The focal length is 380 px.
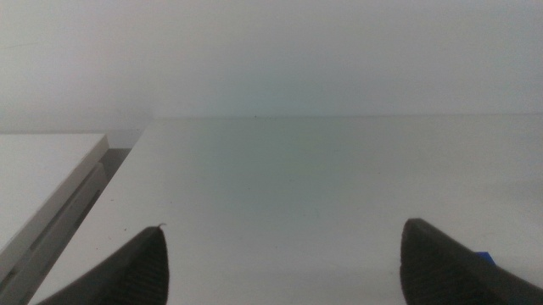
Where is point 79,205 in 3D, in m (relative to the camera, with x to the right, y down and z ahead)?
(-0.245, 0.068, 0.494)

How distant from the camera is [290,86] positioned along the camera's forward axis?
612mm

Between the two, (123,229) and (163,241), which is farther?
(123,229)

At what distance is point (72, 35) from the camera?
57.6 cm

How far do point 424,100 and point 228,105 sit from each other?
0.32m

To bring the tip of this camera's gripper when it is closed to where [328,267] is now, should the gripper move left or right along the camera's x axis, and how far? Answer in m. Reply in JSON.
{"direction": "right", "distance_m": 0.048}

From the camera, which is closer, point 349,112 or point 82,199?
point 82,199

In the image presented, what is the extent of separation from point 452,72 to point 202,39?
38.8cm

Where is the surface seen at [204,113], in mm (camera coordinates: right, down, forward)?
(-111, -66, 637)

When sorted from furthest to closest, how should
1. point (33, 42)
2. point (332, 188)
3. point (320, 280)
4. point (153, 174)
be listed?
point (33, 42)
point (153, 174)
point (332, 188)
point (320, 280)

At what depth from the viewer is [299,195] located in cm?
44.2

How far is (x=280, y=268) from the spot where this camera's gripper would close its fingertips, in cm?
23.9

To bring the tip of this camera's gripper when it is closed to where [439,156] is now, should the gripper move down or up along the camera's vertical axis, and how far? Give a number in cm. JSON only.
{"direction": "up", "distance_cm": 2.6}

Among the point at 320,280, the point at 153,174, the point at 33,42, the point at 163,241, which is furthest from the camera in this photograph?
the point at 33,42

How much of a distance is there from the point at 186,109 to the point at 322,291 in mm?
407

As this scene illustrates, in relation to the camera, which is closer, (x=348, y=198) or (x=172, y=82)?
(x=348, y=198)

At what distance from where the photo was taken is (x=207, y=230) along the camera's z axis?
392 millimetres

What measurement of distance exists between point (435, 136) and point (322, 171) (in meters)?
0.20

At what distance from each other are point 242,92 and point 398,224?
1.087ft

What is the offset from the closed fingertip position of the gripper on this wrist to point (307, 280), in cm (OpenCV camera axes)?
(2.8, 8.0, 21.6)

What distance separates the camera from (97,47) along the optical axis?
585 mm

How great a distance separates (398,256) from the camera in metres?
0.36

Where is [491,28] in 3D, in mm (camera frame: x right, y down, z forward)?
(323, -182, 564)

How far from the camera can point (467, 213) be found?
412mm

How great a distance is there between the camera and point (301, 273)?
0.34 meters

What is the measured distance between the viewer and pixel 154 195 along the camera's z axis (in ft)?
1.46

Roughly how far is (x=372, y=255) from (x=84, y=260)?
0.27 meters
